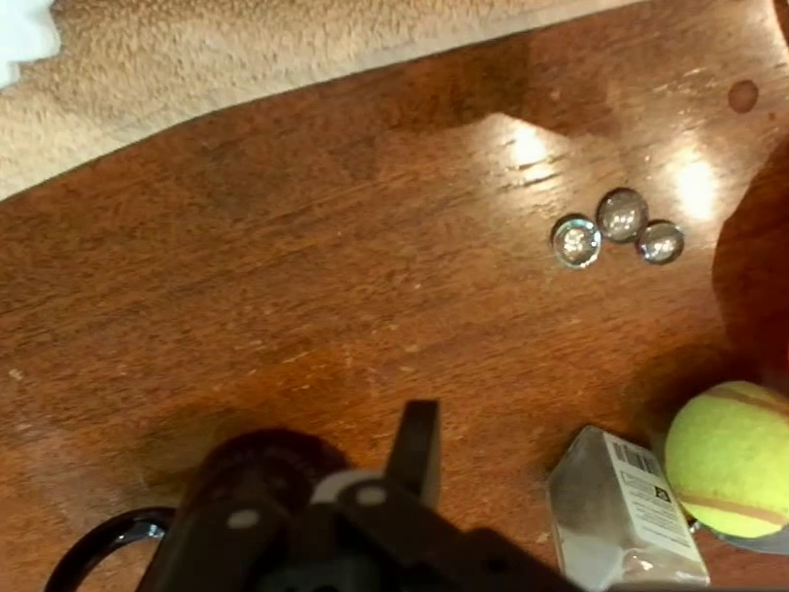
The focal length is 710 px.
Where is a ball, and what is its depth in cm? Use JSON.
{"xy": [740, 454], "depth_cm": 27.4}
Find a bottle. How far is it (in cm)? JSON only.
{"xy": [630, 519], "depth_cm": 27.4}
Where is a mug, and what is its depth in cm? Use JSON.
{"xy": [269, 462], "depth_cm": 29.4}
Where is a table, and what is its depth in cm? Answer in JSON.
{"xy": [401, 321], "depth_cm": 29.8}
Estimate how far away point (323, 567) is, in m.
0.111
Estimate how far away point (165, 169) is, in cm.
26.3
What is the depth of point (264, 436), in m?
0.312
